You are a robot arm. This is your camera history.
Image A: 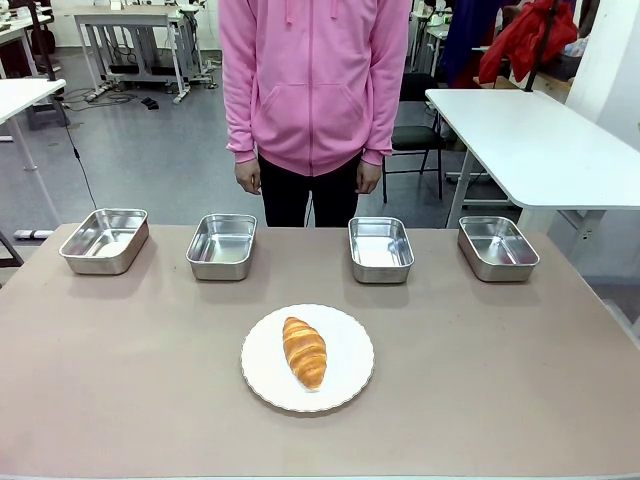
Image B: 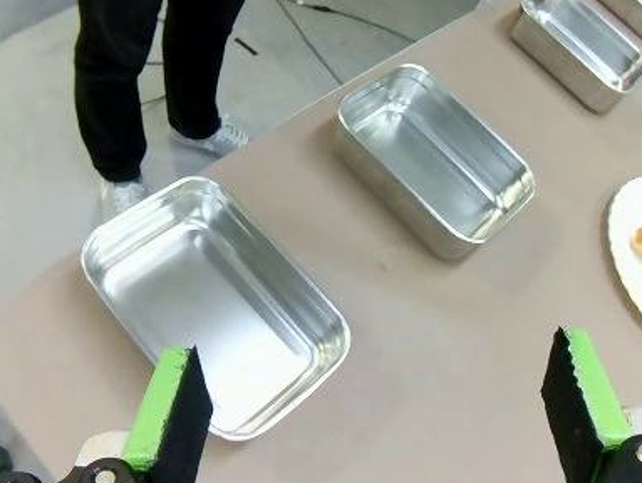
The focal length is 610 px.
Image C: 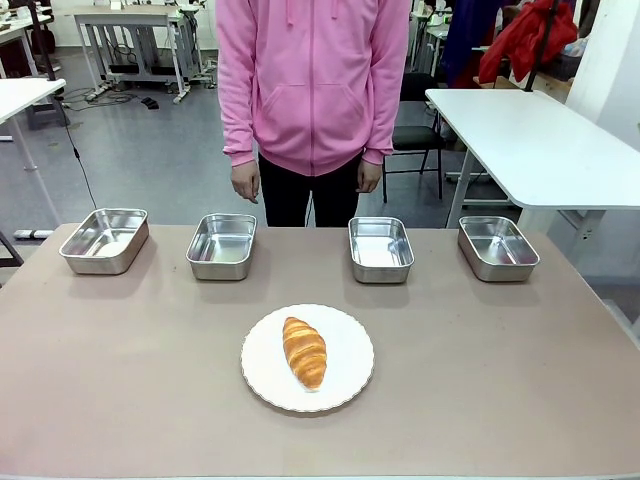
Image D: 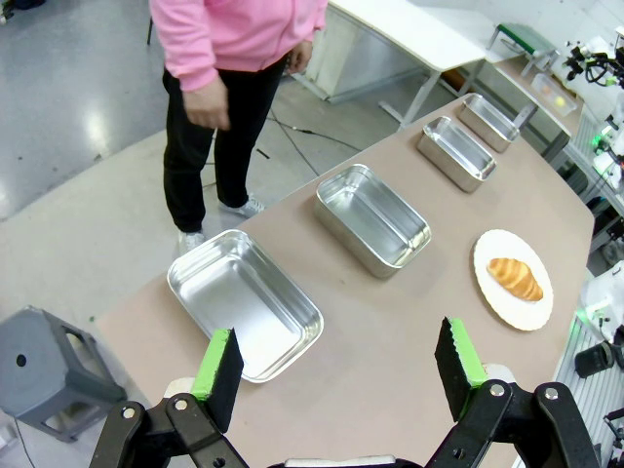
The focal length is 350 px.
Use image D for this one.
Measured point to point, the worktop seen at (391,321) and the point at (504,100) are 327 cm apart.
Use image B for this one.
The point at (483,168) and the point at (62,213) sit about 113 cm from each other.
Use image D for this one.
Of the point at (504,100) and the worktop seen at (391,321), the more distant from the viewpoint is the point at (504,100).
